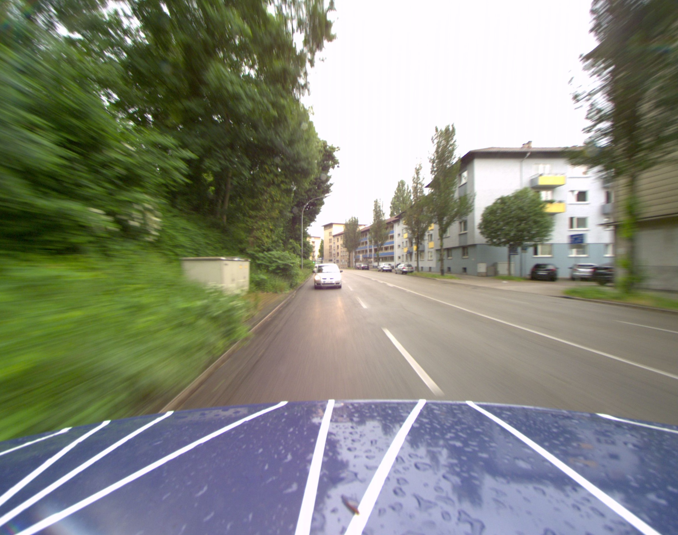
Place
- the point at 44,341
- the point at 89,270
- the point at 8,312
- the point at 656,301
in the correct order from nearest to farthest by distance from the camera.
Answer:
the point at 44,341, the point at 8,312, the point at 89,270, the point at 656,301

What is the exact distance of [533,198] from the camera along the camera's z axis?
22.1 metres

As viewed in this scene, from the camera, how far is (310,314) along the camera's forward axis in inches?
349

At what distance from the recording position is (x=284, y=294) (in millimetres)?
13196

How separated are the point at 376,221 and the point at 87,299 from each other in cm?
5384

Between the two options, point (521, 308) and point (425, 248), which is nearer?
point (521, 308)

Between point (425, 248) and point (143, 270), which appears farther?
point (425, 248)

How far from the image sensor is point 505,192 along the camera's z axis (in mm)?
27430

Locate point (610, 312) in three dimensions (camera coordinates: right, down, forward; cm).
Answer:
(800, 133, 814)

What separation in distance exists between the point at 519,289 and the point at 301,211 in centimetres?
2587

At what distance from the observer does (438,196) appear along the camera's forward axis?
2504 centimetres

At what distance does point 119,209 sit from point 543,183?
33.7 metres

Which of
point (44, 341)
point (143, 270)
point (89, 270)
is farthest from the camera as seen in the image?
point (143, 270)

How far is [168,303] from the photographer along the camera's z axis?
5.53 m

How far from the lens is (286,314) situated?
897cm

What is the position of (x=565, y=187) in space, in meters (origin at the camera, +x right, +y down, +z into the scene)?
(22.79, -8.10, 27.62)

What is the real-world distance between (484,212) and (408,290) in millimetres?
14940

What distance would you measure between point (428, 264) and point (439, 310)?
37115 millimetres

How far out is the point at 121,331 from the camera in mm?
3911

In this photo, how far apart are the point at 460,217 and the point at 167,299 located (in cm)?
3123

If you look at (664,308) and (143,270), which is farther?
(664,308)

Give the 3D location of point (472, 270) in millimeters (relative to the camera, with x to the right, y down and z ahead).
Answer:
(14058, 326, 28754)

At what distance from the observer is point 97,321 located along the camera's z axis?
379cm
